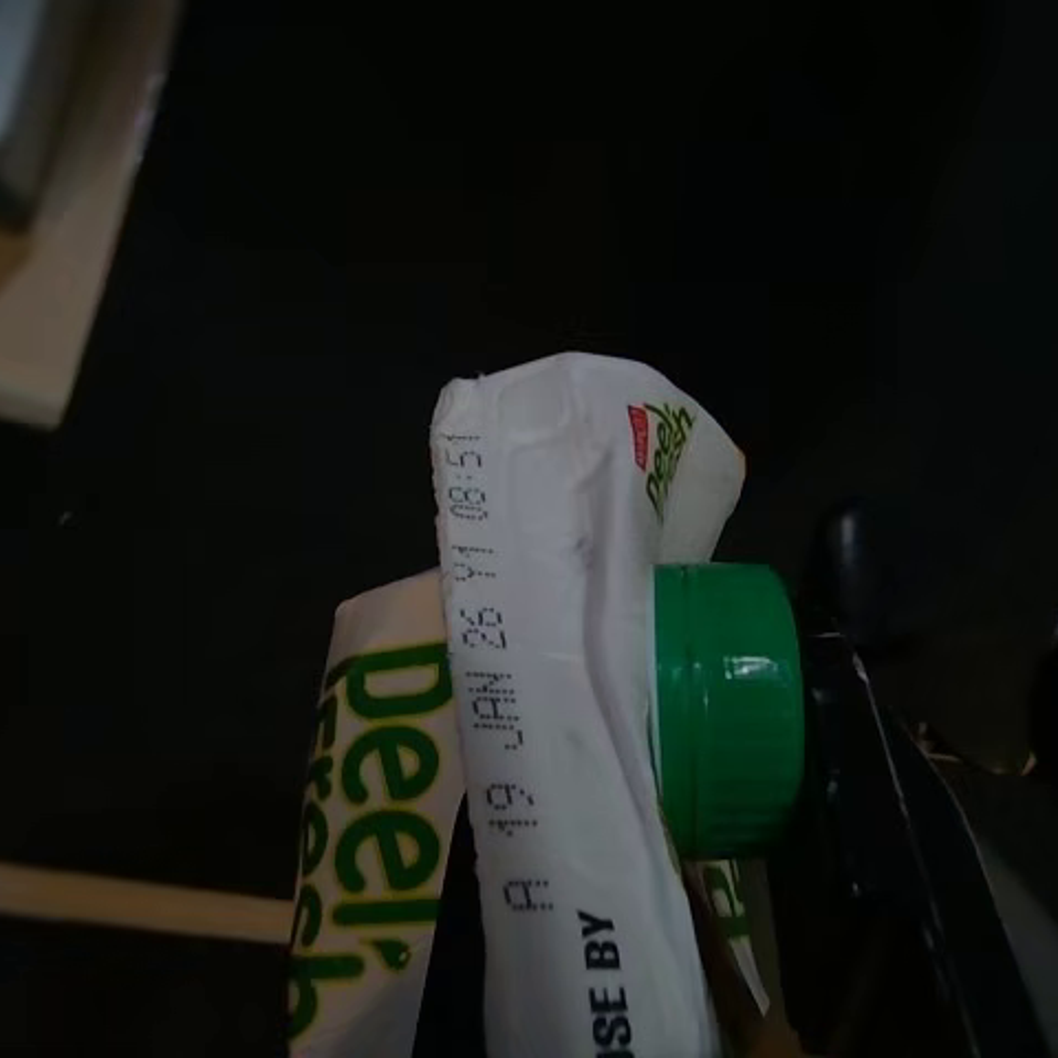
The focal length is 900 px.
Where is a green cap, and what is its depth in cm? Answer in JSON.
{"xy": [728, 728], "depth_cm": 7.2}
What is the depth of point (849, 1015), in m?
0.067
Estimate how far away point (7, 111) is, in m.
0.452
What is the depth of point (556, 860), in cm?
6.3
